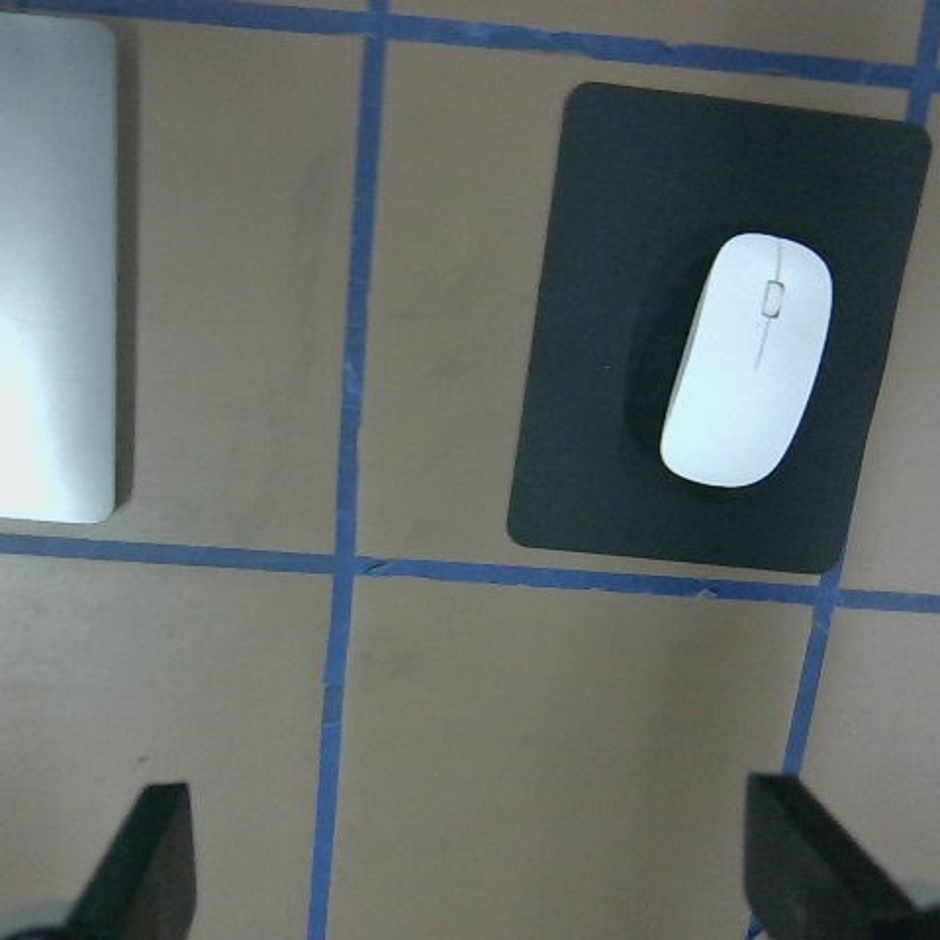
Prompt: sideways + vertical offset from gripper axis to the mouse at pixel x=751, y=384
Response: 14.3 centimetres to the right, then 7.3 centimetres up

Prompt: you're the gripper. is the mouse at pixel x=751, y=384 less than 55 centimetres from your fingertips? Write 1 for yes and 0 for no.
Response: 1

